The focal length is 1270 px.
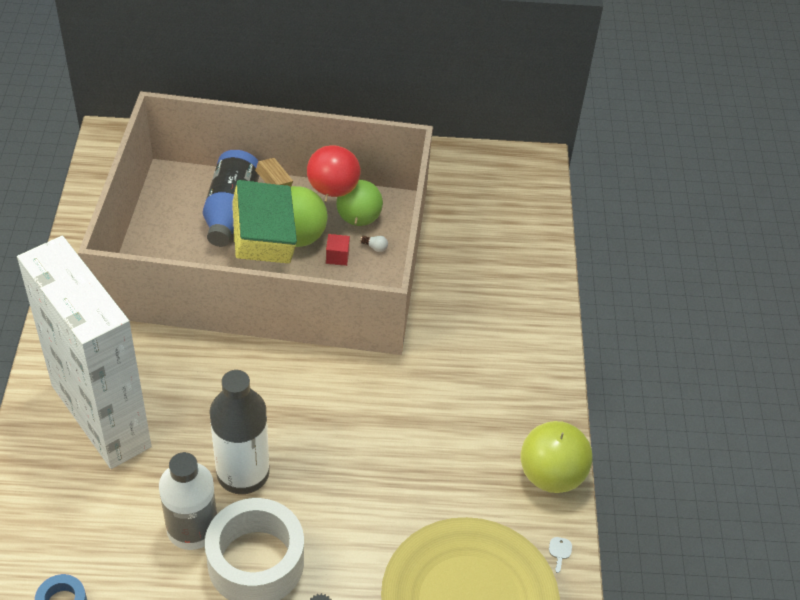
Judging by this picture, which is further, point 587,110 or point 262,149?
point 587,110

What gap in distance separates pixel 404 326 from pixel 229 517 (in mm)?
336

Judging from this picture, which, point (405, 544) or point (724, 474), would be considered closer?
point (405, 544)

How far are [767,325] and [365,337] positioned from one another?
4.437ft

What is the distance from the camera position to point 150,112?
1.739m

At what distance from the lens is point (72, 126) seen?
2.949 metres

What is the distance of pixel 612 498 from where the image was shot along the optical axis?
7.781 ft

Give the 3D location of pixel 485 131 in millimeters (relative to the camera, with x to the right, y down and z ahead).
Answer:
(125, -247, 1860)

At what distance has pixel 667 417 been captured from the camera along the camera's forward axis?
249.8cm

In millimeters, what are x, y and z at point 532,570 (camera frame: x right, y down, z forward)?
(147, 300, 1404)

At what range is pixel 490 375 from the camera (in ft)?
5.220

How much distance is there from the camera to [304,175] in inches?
70.67

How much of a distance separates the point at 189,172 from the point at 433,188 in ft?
1.135

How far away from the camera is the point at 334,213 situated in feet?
5.757

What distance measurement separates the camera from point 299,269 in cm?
168.5

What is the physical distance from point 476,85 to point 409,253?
0.357 metres

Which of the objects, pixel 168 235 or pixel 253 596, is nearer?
pixel 253 596
